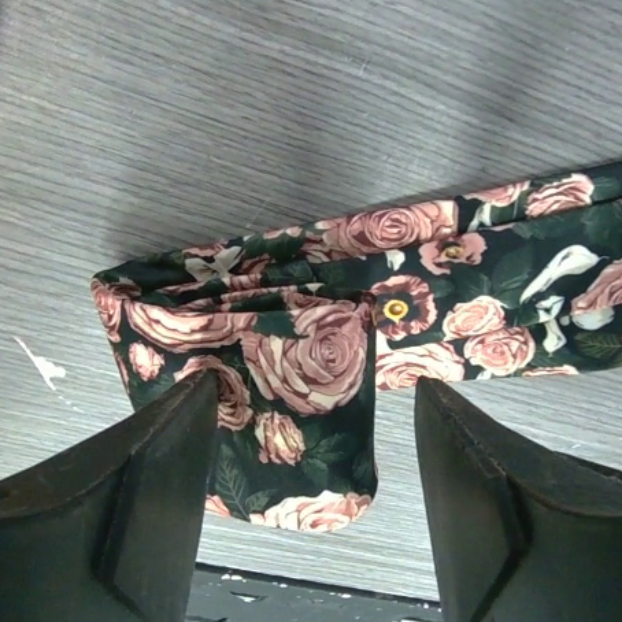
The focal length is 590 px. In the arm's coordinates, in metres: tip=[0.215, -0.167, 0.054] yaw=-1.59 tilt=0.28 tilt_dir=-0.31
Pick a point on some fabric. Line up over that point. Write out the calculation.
Fabric: pixel (619, 265)
Spot straight below the gripper: (313, 388)
Offset right in the image ≈ 0.092 m
Offset up in the image ≈ 0.015 m
Image right, in the arm's axes = (cos(yaw), sin(yaw)) = (cos(-1.59), sin(-1.59)) = (-0.019, -1.000)
Image up, in the arm's axes = (-sin(yaw), cos(yaw)) = (1.000, -0.019)
Move = offset right · image right + offset up · image up = 0.092 · (-0.019, -1.000) + 0.015 · (1.000, -0.019) = (0.013, -0.092) m
Goal = tip + move = (0.215, -0.167) + (0.013, -0.092) = (0.228, -0.259) m
Distance to move = √(0.013² + (-0.092)²) = 0.093 m
Lined up to begin with (within 0.02 m)? 0.093 ≥ 0.02, so no
